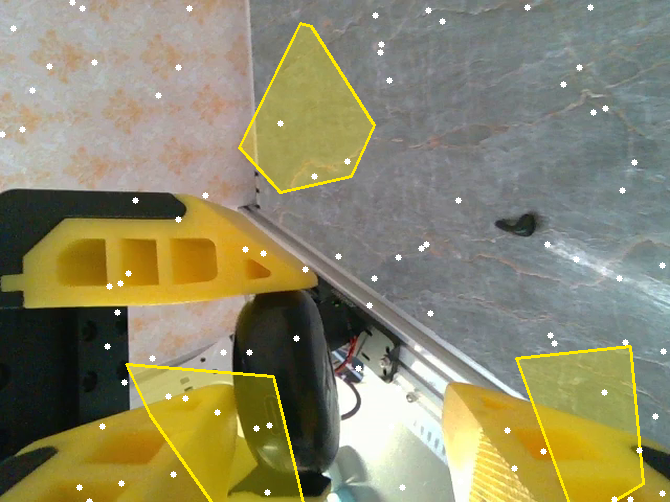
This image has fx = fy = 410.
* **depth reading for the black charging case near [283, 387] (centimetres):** 8.8
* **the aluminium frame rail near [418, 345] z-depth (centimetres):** 44.0
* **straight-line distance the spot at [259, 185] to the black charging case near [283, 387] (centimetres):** 58.6
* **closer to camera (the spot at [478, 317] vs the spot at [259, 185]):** spot at [478, 317]
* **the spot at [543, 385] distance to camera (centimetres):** 32.7
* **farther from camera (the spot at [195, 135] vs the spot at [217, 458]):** spot at [195, 135]
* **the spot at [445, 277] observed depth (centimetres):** 38.1
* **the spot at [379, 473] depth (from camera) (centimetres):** 58.7
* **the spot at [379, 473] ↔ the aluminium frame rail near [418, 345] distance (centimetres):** 26.6
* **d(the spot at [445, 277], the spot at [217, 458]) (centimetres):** 32.7
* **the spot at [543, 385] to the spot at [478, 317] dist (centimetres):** 7.3
